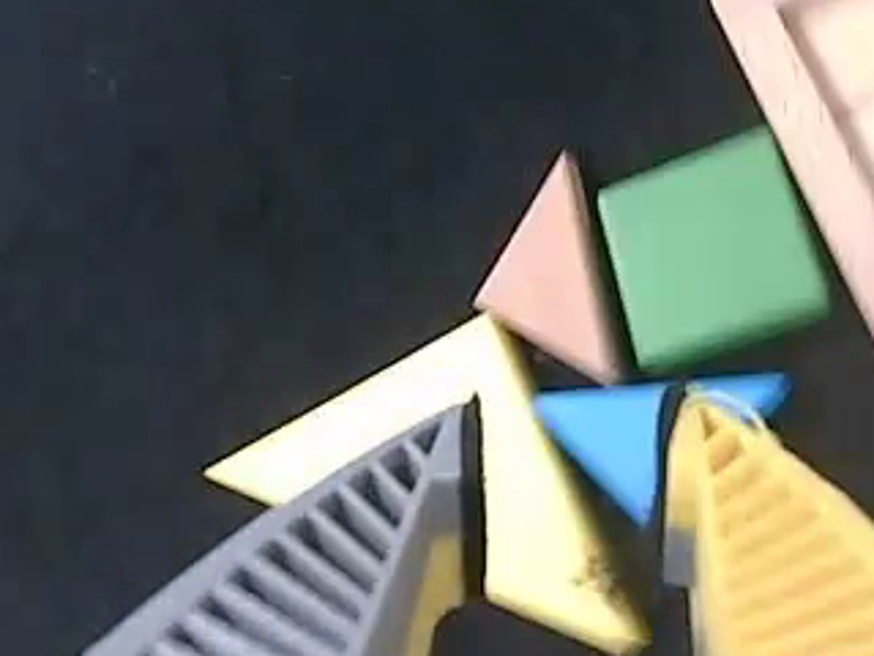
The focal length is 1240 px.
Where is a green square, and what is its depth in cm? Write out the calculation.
Position in the image: (708, 247)
Edges: (617, 282), (806, 219)
Size in pixels = √((806 − 617)² + (282 − 219)²) = 199 px
True size ≈ 3.7 cm
Depth = focal length × true size ÷ size in pixels = 1240 × 3.7 ÷ 199 = 23.1 cm
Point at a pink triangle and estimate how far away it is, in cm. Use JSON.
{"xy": [553, 288], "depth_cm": 24.3}
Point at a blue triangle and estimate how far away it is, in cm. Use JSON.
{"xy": [607, 438], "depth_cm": 22.8}
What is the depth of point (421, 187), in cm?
26.7
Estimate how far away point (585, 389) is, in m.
0.236
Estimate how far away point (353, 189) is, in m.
0.274
